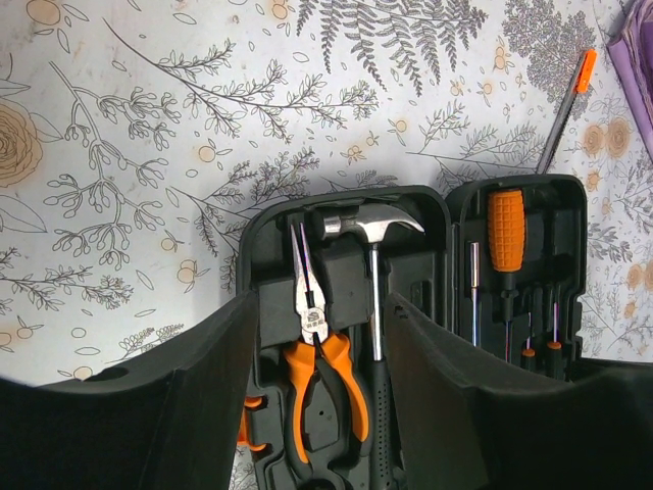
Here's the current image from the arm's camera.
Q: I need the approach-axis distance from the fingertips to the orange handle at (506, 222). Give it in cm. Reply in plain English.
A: For the fingertips to be even with the orange handle at (506, 222), the arm must advance 12.3 centimetres.
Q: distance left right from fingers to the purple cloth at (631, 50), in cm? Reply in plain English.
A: Relative to the jaws, the side-to-side position of the purple cloth is 27.9 centimetres right.
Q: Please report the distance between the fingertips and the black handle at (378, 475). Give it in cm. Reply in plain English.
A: Right now, the black handle at (378, 475) is 19.8 centimetres from the gripper tips.
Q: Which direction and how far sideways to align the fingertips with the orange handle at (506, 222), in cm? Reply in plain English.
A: For the fingers to line up with the orange handle at (506, 222), the hand should shift 13.7 centimetres right.
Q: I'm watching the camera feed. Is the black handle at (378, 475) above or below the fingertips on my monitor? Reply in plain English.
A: The black handle at (378, 475) appears below the fingertips in the picture.
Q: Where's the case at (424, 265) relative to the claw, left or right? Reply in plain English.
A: Measured against the claw, the case at (424, 265) lies right.
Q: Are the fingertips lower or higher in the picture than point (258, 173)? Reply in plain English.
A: In the picture, the fingertips appear lower than point (258, 173).
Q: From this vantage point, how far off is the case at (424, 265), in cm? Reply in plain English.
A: In this image, the depth of the case at (424, 265) is roughly 26.7 centimetres.
